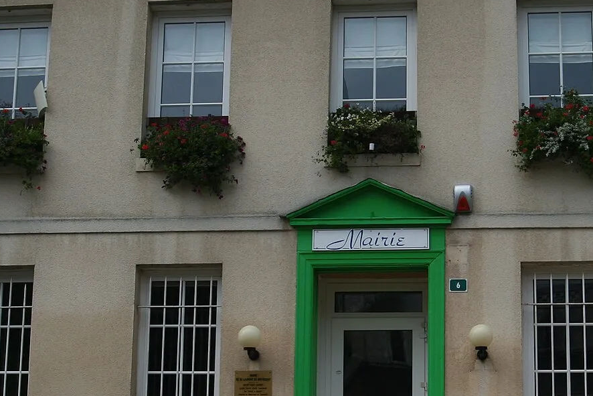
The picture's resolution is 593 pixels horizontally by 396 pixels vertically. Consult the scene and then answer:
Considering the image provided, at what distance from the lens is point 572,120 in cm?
1135

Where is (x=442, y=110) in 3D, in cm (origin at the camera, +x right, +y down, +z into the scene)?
(159, -96, 1186)

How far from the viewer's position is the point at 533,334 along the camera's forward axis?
1147 cm

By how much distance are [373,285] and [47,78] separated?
14.5 ft

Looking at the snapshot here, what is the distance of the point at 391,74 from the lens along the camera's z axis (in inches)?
485

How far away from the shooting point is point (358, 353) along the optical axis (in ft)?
39.7

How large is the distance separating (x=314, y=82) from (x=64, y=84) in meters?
2.89

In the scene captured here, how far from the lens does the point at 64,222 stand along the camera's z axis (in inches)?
489

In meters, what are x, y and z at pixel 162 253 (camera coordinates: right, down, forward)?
(-1.45, 0.61, 12.16)

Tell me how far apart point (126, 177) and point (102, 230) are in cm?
65

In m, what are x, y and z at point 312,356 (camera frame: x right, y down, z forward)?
(0.18, 1.70, 11.69)

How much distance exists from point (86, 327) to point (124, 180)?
5.49 feet

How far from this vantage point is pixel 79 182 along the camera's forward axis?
12490mm

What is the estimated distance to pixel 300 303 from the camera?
11.7 meters

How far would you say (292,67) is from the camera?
1226cm

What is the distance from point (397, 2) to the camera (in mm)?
12416

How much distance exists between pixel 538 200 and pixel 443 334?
1.76 meters

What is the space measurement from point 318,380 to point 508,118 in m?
3.53
